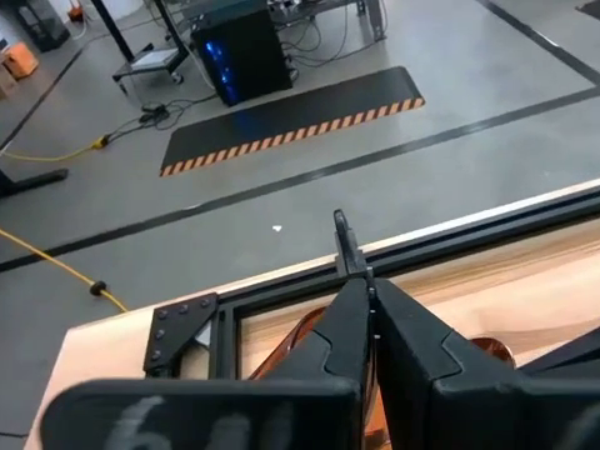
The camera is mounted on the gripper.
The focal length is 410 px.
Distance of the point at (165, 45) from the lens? Roughly 3.68 m.
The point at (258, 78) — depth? Roughly 2.66 m.
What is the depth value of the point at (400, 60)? Roughly 2.52 m.
